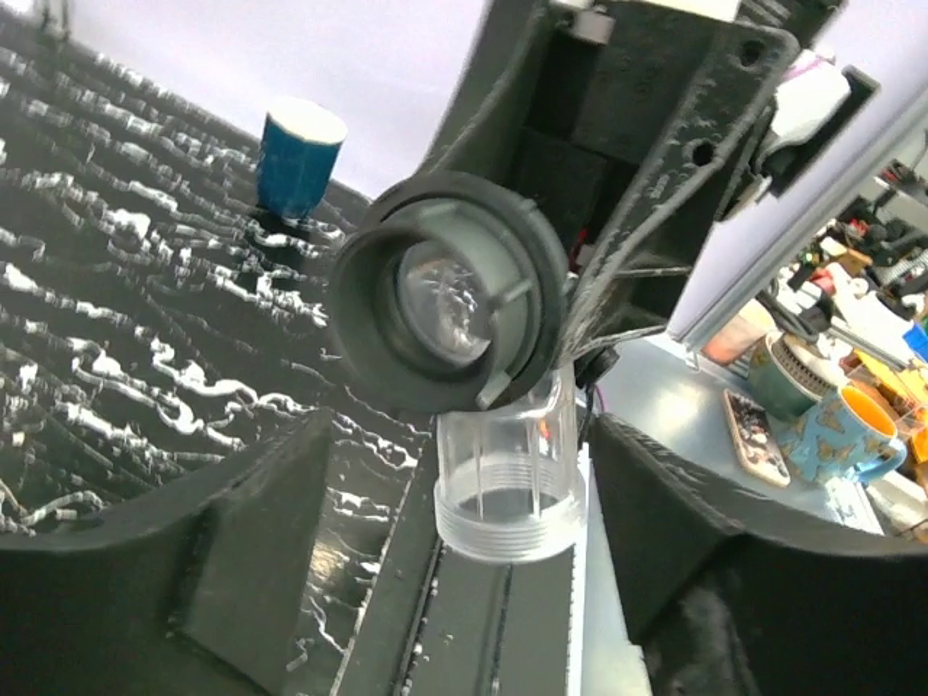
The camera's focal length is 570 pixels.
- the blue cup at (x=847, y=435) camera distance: 27.3 in
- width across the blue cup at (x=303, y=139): 3.0 in
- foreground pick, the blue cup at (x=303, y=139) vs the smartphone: the blue cup
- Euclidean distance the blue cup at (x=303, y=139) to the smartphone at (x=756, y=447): 26.2 in
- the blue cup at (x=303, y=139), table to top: 4.4 in
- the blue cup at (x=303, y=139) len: 5.1 in
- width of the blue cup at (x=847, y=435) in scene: 5.0 in
